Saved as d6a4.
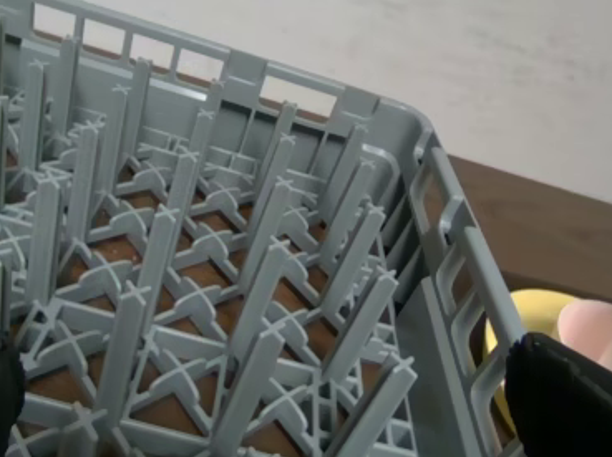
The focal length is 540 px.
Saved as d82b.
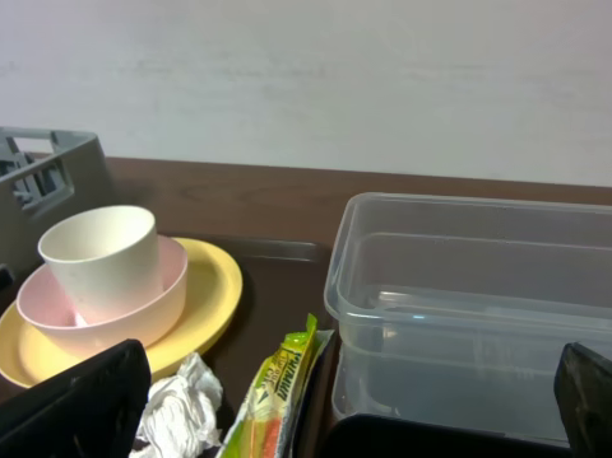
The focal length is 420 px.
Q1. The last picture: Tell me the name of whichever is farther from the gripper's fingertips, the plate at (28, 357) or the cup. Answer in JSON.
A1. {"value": "plate"}

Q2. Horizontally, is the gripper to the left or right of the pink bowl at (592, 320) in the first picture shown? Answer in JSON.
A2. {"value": "left"}

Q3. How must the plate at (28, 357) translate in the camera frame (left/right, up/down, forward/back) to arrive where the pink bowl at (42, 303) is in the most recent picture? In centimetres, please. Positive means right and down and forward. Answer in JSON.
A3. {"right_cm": 1.3, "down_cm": -4.1, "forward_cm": -0.3}

